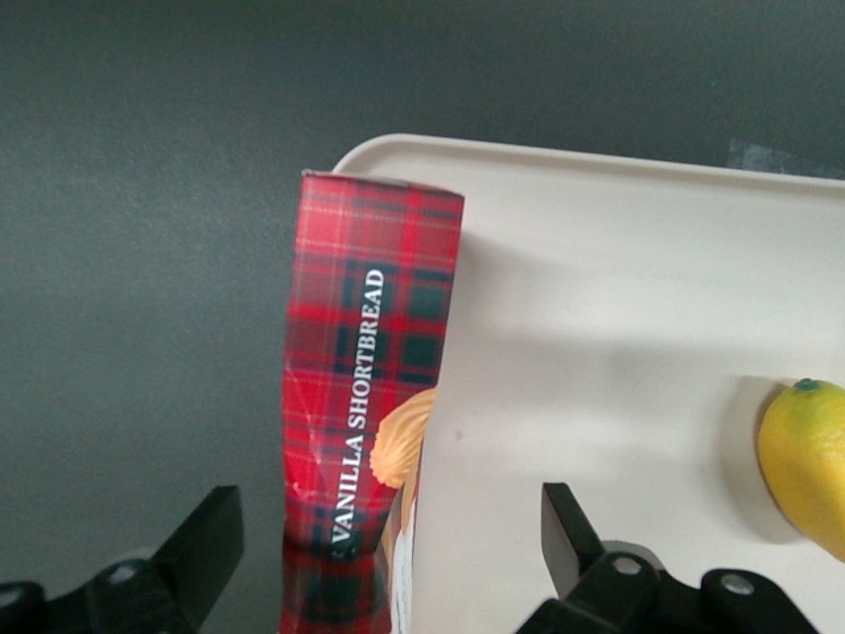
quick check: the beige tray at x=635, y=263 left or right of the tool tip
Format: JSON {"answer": "right"}
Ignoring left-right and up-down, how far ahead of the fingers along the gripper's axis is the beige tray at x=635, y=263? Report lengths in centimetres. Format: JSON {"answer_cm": 8.4}
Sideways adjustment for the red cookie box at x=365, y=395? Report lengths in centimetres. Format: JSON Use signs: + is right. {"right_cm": -0.3}
